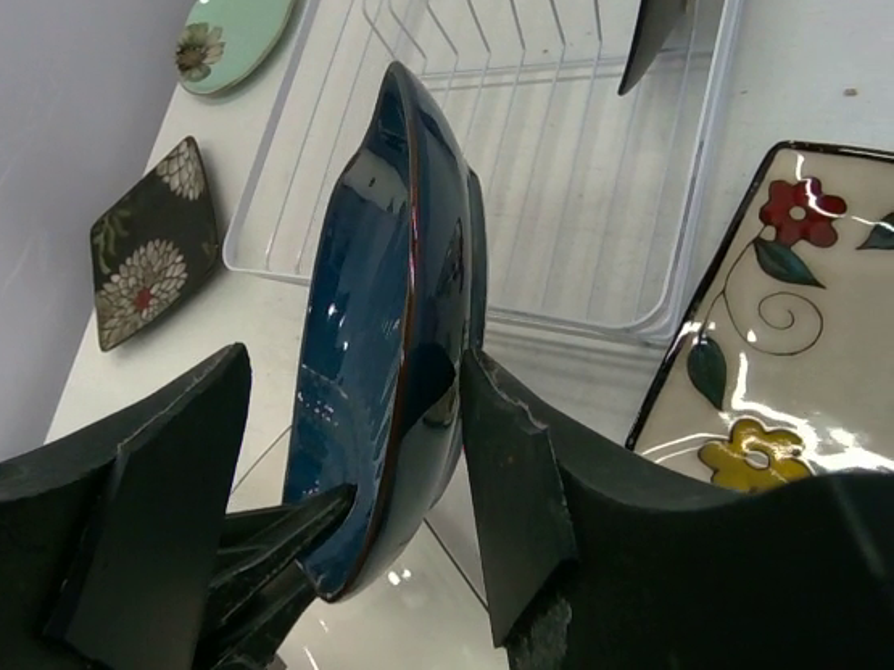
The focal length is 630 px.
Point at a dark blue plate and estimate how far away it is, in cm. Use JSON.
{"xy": [422, 186], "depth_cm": 15.0}
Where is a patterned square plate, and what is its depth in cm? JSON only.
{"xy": [155, 242], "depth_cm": 70.9}
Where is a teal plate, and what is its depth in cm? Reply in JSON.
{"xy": [237, 21], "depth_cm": 75.2}
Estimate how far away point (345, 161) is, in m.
0.586
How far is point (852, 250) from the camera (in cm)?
33.2
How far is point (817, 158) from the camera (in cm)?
34.8
